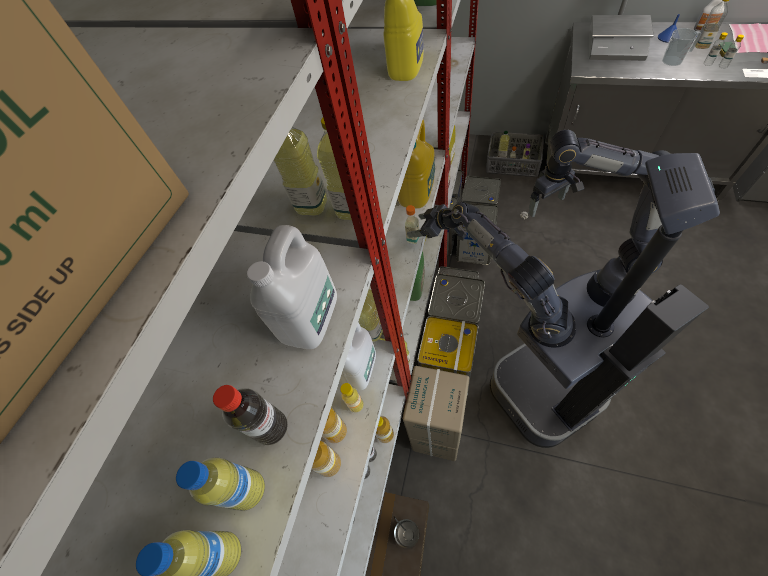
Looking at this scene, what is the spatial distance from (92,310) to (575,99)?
2809 millimetres

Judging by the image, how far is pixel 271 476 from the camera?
662 mm

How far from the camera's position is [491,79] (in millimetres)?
3049

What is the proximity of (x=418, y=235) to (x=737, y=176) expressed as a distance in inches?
100.44

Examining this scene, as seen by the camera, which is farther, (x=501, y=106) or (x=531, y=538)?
(x=501, y=106)

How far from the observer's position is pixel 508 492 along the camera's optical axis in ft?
6.678

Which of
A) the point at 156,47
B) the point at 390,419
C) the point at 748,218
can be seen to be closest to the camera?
the point at 156,47

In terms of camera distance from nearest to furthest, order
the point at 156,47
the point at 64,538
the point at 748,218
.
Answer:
1. the point at 156,47
2. the point at 64,538
3. the point at 748,218

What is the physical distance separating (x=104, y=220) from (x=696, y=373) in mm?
2786

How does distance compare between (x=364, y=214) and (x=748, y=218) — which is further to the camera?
(x=748, y=218)

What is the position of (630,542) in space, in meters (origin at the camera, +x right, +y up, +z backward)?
(1.144, -1.181, -1.870)

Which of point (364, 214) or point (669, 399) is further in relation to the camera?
point (669, 399)

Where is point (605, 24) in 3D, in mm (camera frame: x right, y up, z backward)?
(1296, 1541, -2357)

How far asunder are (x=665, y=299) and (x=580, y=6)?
7.607ft

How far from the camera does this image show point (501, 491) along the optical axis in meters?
2.041

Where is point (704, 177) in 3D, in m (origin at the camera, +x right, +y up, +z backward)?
(0.682, 0.235, -0.857)

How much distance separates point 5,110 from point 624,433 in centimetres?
254.7

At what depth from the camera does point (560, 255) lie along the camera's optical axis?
2.738 metres

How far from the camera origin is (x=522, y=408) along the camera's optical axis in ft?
6.563

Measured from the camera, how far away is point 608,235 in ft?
9.112

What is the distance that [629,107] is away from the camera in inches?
94.88

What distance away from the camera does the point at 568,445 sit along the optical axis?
2.116 metres

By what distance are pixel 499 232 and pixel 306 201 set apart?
0.541 m
